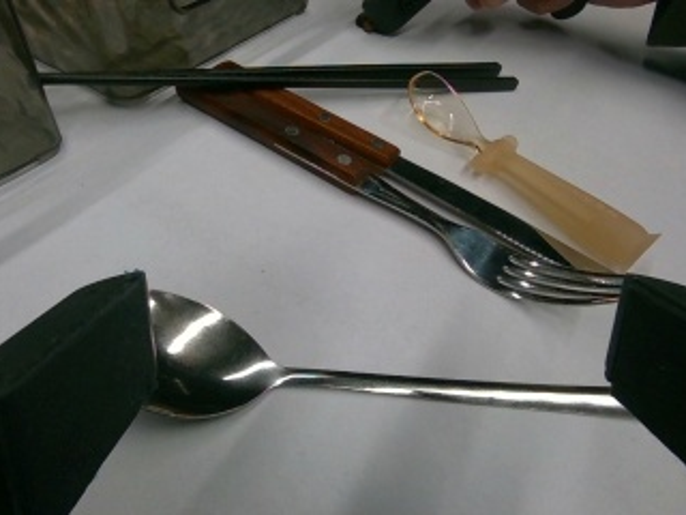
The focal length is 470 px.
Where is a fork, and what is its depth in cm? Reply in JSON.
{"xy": [526, 277], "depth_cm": 17.3}
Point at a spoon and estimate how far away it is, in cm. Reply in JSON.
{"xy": [614, 241], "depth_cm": 18.1}
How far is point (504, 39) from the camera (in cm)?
30.7
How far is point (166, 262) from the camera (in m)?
0.160
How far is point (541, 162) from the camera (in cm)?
22.9
